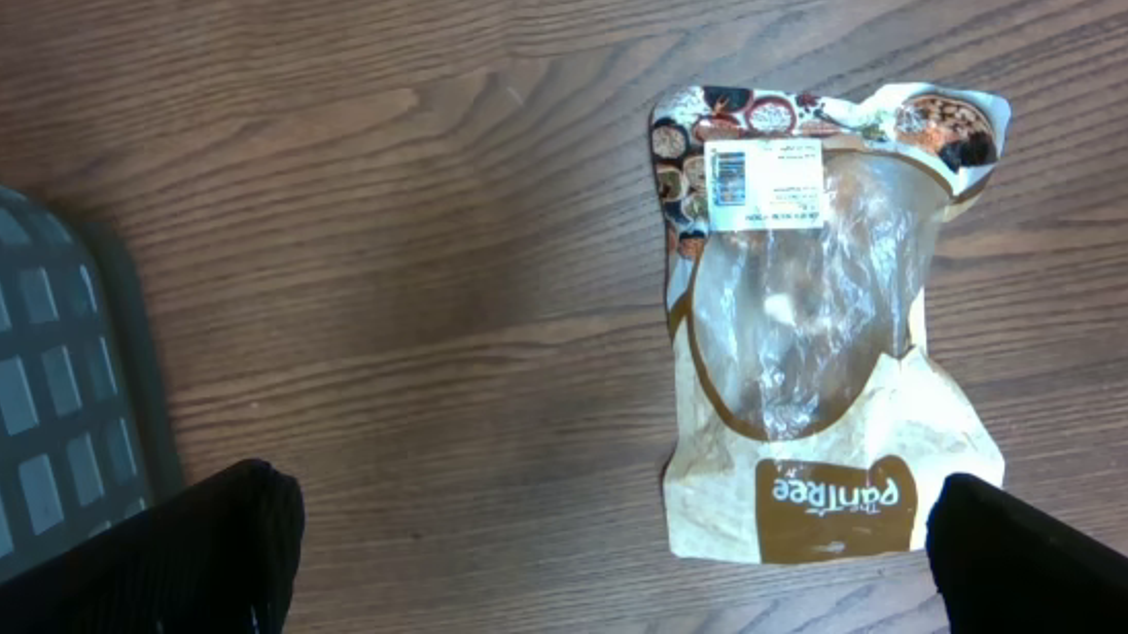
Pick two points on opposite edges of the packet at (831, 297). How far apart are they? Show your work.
Real size ≈ 20.6 cm
Edge pixels: (829, 98), (834, 559)
Apparent size = √((834 - 829)² + (559 - 98)²) = 461 px
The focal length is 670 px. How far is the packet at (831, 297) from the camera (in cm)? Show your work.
Depth = focal length × real size / apparent size = 670 × 20.6 / 461 = 29.9 cm
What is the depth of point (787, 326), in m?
0.294
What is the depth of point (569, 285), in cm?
32.4
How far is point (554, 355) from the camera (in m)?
0.326
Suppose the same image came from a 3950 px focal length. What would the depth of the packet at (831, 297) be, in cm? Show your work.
Depth = focal length × real size / apparent size = 3950 × 20.6 / 461 = 176.5 cm
